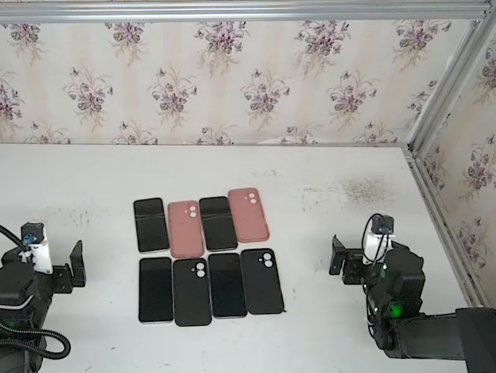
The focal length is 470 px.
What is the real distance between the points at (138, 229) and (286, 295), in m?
0.35
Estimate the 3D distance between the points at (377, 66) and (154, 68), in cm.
54.0
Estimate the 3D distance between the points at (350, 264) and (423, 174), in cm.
55.6
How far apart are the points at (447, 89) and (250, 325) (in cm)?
75.3
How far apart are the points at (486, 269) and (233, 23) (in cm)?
78.9
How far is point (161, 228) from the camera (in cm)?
106.0
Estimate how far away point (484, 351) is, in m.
0.48
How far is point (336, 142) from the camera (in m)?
1.28
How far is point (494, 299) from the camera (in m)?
1.02
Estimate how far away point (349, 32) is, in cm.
107.2
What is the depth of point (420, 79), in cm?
114.6
